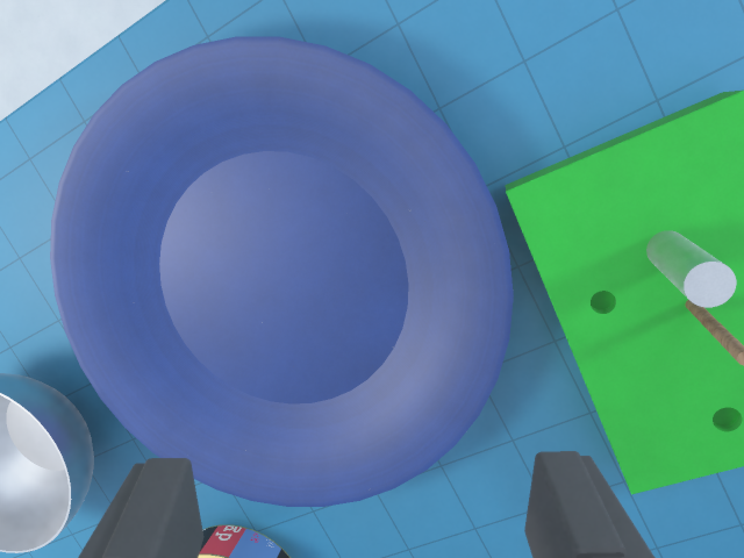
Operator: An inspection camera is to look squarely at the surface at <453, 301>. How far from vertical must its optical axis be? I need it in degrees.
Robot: ~26°
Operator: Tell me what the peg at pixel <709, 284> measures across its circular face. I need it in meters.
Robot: ~0.016m
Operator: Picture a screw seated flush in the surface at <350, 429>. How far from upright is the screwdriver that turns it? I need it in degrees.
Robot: ~22°
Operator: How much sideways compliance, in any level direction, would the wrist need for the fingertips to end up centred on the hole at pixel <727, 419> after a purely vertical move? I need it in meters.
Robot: ~0.141m
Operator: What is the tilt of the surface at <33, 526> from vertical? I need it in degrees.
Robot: ~18°
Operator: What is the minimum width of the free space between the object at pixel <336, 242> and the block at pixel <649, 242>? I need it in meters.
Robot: ~0.006m
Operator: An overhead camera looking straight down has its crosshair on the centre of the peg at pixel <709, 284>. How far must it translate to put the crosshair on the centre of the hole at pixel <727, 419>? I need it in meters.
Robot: ~0.083m
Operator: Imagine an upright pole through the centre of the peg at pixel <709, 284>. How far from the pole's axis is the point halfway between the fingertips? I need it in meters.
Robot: ~0.093m
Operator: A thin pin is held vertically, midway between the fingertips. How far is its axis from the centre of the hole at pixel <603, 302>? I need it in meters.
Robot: ~0.070m
